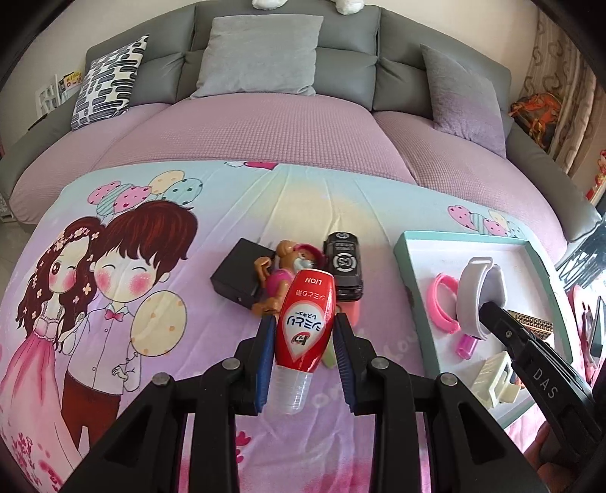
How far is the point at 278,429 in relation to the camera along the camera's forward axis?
0.464 feet

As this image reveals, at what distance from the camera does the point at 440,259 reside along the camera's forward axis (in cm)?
24.6

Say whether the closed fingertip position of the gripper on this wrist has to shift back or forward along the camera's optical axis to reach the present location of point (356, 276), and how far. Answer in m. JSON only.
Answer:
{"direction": "forward", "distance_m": 0.044}

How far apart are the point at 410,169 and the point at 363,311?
1.306ft

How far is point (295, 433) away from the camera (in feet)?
0.462

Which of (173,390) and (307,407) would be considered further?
(307,407)

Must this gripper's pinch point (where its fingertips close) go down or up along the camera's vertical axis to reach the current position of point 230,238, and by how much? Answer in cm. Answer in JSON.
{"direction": "up", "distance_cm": 5.8}

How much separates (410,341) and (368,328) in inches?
1.76

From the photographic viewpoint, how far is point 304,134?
0.414 metres

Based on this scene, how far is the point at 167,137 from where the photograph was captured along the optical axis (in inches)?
15.53

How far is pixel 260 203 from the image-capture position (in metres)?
0.271

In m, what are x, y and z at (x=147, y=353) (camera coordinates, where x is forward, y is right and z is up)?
(0.160, -0.135, -0.081)

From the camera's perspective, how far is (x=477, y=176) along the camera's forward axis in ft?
1.387

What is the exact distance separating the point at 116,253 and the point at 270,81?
2.134 feet

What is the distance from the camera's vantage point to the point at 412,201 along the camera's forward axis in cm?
31.0

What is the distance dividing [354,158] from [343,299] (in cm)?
30.7

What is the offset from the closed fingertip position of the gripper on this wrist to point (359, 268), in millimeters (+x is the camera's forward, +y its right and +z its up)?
(50, 46, 29)

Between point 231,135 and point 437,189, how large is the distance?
431 mm

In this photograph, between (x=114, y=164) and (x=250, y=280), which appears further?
(x=114, y=164)

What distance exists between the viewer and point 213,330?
0.183 m

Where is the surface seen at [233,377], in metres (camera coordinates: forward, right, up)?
(0.071, -0.024, -0.040)

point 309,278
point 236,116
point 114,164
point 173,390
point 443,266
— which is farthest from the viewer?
point 236,116

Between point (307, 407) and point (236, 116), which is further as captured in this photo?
point (236, 116)

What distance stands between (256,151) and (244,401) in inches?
15.45

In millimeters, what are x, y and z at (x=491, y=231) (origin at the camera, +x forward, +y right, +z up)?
(297, 322, 51)

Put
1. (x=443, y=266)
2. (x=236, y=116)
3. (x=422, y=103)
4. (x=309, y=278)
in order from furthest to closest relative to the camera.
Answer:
1. (x=422, y=103)
2. (x=236, y=116)
3. (x=443, y=266)
4. (x=309, y=278)

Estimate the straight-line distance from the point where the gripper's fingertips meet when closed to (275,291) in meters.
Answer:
0.051
